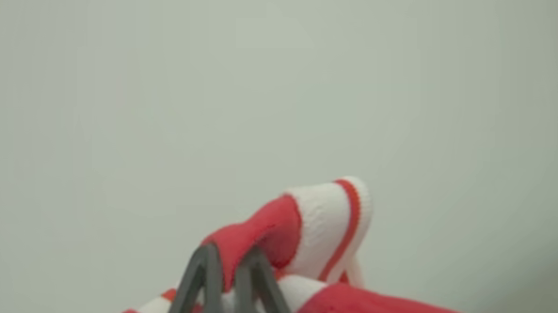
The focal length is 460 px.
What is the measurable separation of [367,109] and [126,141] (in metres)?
0.39

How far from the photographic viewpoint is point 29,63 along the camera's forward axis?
56.4 cm

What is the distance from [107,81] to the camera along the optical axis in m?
0.60

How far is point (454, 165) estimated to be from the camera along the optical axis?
856mm

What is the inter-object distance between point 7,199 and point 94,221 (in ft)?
0.35

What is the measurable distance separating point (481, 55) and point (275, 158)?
0.46 metres

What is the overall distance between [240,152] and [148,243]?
186 mm

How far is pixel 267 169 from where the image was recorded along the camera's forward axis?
0.70 metres

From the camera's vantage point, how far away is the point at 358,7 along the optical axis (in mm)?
776

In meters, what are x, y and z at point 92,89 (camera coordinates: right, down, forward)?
(-0.243, -0.087, 0.594)

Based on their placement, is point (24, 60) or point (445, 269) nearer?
point (24, 60)

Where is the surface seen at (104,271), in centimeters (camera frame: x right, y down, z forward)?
(-22.9, 15.2, 58.4)

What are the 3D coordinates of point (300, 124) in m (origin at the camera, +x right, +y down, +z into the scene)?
(0.032, -0.047, 0.722)

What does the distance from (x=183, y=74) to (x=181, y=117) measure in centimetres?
5.9

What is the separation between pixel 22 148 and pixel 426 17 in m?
0.68

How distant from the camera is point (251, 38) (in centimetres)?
69.4

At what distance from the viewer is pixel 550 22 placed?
97.8 centimetres

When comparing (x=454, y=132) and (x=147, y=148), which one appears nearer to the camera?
(x=147, y=148)

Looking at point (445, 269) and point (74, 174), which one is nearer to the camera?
point (74, 174)

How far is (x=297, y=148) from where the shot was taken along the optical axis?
2.360 feet

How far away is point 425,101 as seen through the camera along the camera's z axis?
83.1 centimetres
